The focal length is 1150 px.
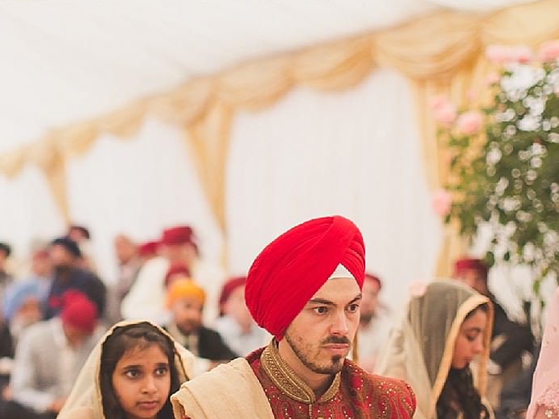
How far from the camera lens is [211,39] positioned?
8.48 metres

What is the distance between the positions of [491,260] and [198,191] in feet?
15.6

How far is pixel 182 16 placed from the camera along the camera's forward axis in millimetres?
8010

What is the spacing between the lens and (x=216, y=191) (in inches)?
380

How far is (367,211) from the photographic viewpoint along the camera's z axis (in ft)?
26.1

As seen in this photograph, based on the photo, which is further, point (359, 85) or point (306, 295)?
point (359, 85)

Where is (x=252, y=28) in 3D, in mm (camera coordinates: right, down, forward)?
(-192, -1261, 8019)

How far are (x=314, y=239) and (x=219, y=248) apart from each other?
24.2 feet

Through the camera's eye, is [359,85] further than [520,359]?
Yes

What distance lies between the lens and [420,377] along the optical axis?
12.9 feet

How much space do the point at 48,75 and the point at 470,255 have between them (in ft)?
15.6

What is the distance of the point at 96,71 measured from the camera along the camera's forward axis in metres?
9.88

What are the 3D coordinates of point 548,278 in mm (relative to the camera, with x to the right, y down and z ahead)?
(1381, 357, 6107)

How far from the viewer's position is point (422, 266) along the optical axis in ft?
24.5

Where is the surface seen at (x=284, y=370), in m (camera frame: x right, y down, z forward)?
(0.01, 0.34, 2.41)

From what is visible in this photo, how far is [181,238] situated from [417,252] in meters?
1.53

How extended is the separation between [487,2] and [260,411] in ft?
15.2

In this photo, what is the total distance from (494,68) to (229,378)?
4653 millimetres

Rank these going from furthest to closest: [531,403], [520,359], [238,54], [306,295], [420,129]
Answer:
[238,54], [420,129], [520,359], [531,403], [306,295]

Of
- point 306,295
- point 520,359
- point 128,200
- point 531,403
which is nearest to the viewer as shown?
point 306,295

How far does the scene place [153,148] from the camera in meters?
10.7

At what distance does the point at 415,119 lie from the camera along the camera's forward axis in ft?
24.6
